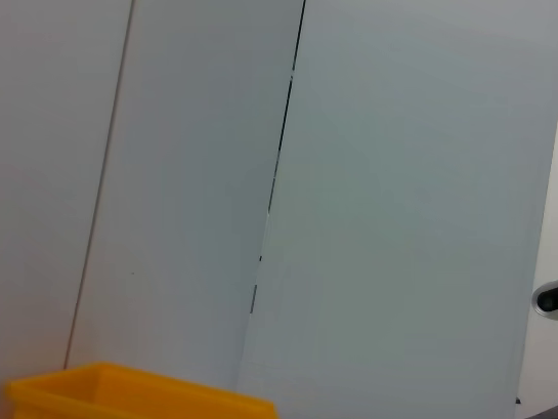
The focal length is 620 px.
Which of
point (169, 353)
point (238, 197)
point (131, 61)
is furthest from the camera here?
point (238, 197)

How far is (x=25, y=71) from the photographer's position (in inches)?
19.13

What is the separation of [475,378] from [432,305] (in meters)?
0.117

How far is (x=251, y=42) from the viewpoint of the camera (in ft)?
2.788

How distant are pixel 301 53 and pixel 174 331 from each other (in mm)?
491

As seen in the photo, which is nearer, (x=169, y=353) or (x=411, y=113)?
(x=169, y=353)

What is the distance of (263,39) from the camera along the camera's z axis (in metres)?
0.882

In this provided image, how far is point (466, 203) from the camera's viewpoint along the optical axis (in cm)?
93.2

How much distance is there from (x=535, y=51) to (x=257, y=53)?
41.8 centimetres

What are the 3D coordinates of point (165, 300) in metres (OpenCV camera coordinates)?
(-0.133, 0.107, 0.726)

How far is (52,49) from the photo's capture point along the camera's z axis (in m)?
0.510

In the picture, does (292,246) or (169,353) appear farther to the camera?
(292,246)

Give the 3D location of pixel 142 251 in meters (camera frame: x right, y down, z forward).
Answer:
(-0.147, 0.045, 0.668)

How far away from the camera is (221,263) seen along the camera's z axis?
853mm

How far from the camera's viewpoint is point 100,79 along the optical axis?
0.570 meters

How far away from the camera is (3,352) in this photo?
0.503 m

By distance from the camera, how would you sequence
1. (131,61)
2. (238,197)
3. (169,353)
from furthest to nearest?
(238,197) → (169,353) → (131,61)

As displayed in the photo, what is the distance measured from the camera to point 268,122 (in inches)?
36.92

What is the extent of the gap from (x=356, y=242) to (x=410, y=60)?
0.957 ft

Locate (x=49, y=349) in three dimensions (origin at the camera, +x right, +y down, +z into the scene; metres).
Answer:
(-0.203, 0.125, 0.552)

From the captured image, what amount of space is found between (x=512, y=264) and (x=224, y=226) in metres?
0.420

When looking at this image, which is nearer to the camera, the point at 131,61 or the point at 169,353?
the point at 131,61

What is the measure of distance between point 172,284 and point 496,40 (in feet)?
1.998
